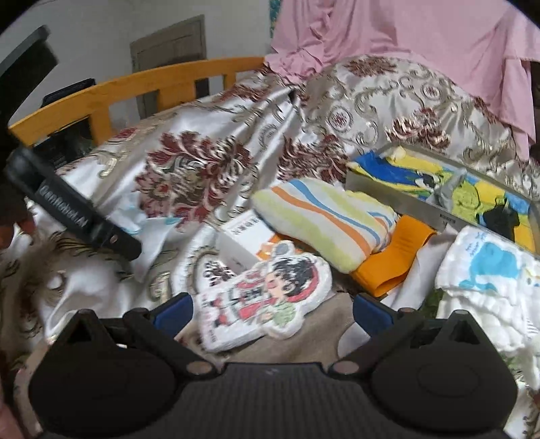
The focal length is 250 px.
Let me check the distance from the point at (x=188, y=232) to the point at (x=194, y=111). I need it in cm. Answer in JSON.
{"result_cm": 22.4}
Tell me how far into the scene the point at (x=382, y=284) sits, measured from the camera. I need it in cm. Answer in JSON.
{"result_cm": 19.3}
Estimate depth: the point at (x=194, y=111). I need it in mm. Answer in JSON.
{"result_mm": 367}
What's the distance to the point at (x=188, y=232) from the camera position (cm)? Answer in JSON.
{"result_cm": 27.6}
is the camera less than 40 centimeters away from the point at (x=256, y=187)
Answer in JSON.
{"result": true}
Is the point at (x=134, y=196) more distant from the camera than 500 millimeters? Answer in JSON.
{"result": false}
